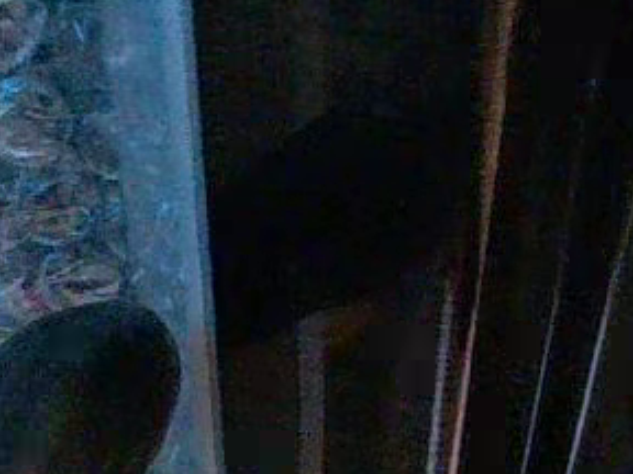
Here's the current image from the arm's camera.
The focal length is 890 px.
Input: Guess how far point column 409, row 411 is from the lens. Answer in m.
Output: The camera is 0.117 m from point column 409, row 411.
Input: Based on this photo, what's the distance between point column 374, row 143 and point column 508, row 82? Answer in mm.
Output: Estimated: 16 mm.
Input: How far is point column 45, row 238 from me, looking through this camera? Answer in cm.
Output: Around 10.4 cm.
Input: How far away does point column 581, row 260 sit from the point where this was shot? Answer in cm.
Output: About 10.8 cm.
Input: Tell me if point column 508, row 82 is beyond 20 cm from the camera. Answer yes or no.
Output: no
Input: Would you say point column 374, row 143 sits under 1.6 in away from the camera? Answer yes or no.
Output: no
